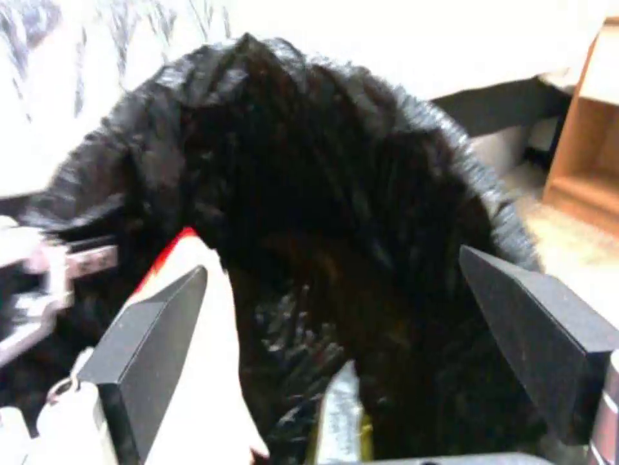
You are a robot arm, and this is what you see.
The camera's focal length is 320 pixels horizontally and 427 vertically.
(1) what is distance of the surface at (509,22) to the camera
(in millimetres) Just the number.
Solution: 740
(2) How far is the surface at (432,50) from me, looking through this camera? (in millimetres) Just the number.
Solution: 653
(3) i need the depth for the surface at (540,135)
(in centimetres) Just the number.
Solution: 114
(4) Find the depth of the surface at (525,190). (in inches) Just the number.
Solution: 45
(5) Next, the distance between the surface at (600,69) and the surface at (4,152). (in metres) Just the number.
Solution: 1.31
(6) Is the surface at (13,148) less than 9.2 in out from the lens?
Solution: no
